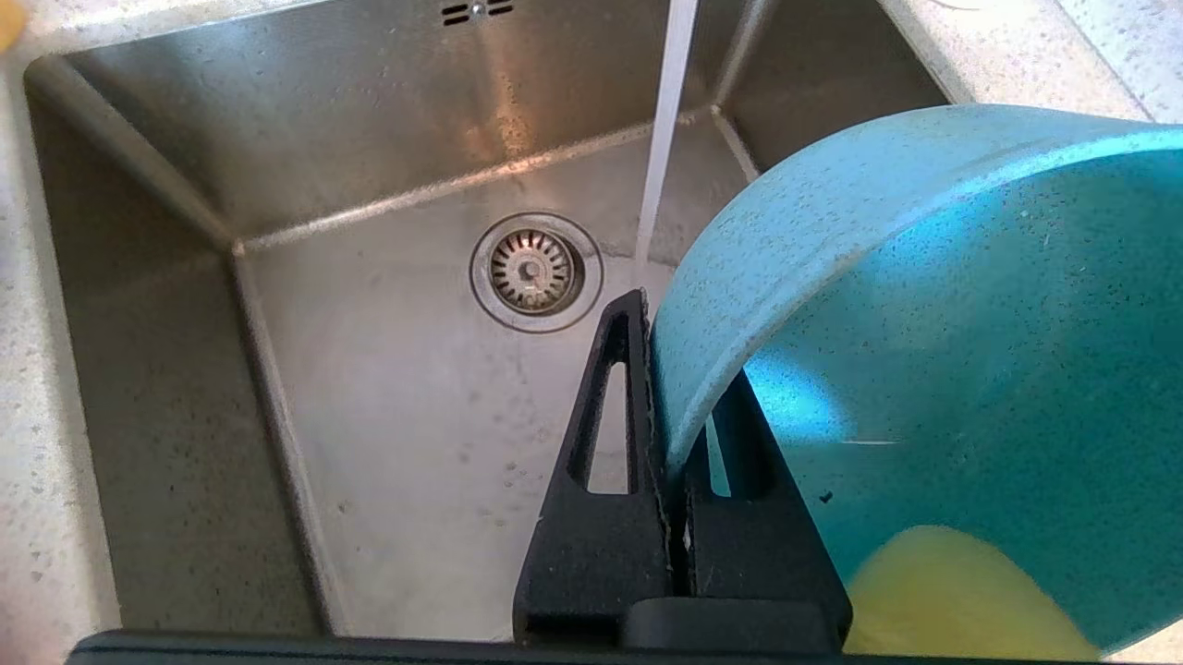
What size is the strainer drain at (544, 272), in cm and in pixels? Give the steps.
Physical span ≈ 11.6 cm
Edge pixels: (470, 272), (602, 272)
Span in the image = 602 - 470 = 132 px
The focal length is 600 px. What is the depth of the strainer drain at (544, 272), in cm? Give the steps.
Depth = focal length × physical span / span in the image = 600 × 11.6 / 132 = 52.7 cm
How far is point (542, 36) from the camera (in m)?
0.45
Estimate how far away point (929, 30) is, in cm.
38.9
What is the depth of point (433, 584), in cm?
44.5
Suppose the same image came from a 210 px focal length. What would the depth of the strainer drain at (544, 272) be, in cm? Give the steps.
Depth = focal length × physical span / span in the image = 210 × 11.6 / 132 = 18.5 cm
